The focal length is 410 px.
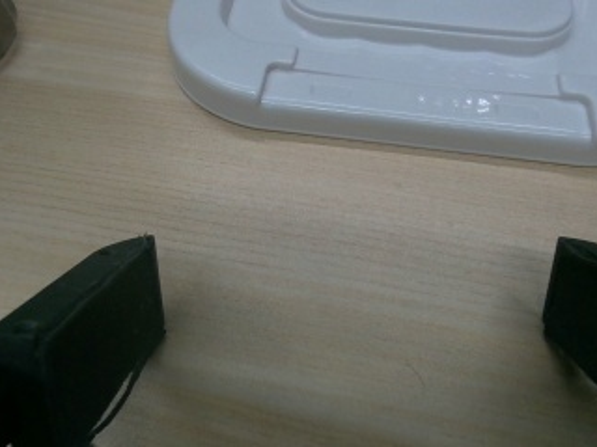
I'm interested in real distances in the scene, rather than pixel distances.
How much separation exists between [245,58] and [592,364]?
0.371ft

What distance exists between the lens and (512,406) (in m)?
0.09

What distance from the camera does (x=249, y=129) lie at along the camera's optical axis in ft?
0.41

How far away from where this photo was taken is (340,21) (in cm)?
13.0

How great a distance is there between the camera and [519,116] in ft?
0.36

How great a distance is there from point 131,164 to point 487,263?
10.3cm

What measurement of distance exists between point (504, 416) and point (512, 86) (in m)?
0.09

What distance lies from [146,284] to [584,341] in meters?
0.08

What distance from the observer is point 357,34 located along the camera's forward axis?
0.13 meters

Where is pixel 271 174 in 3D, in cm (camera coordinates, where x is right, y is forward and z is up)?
(-0.8, 11.7, 1.4)

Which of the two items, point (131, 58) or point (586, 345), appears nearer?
point (586, 345)

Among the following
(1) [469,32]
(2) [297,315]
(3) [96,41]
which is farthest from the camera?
(3) [96,41]

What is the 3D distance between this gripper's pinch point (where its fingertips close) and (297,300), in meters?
0.02

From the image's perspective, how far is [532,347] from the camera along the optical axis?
0.09m

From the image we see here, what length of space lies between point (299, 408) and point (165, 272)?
0.154 feet

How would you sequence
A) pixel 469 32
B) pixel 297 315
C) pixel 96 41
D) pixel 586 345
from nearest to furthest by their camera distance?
pixel 586 345 < pixel 297 315 < pixel 469 32 < pixel 96 41

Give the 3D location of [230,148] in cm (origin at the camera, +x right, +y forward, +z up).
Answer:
(-2.0, 12.2, 2.2)

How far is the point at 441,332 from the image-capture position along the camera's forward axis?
0.09 meters

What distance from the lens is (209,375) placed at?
0.303 feet

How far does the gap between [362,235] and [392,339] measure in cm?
2.8

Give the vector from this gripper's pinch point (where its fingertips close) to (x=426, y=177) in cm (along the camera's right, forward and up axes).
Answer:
(2.3, 0.2, 1.9)

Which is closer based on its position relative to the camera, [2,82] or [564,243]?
[564,243]

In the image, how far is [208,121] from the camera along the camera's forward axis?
0.416 ft

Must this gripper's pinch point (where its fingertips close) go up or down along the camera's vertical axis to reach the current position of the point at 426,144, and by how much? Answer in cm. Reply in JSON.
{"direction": "up", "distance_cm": 2.9}

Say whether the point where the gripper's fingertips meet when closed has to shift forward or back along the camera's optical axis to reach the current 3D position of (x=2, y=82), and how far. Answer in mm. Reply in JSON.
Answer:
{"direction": "forward", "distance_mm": 26}

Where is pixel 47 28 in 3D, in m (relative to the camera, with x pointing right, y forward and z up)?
(-0.091, 0.151, 0.071)
